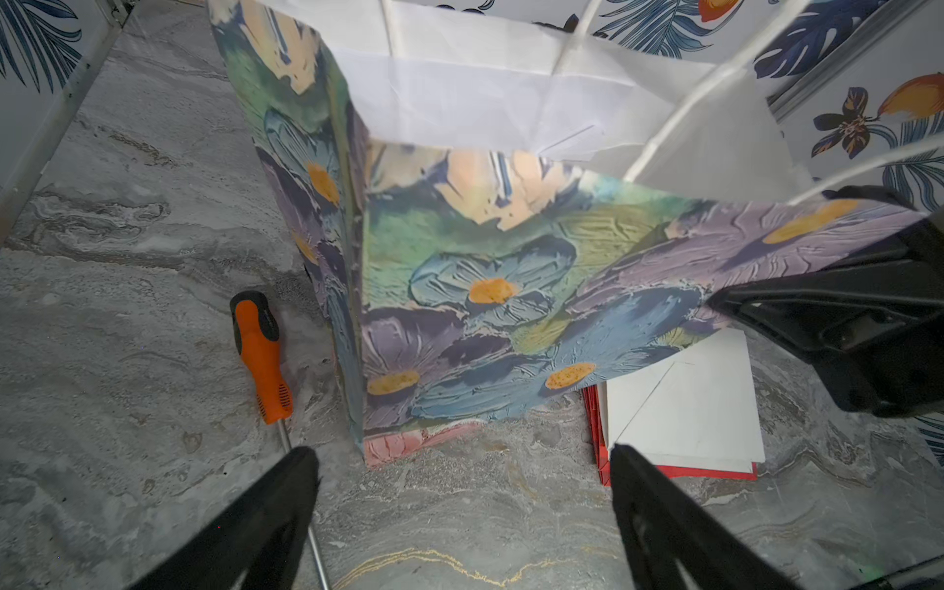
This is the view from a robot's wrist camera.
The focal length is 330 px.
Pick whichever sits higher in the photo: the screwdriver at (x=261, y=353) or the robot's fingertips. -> The screwdriver at (x=261, y=353)
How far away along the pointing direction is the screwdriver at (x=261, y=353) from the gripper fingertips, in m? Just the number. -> 0.156
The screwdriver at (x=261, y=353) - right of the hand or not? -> No
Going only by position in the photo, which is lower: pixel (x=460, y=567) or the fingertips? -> Pixel (x=460, y=567)
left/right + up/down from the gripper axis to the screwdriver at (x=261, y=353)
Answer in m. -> left 0.169 / down 0.087
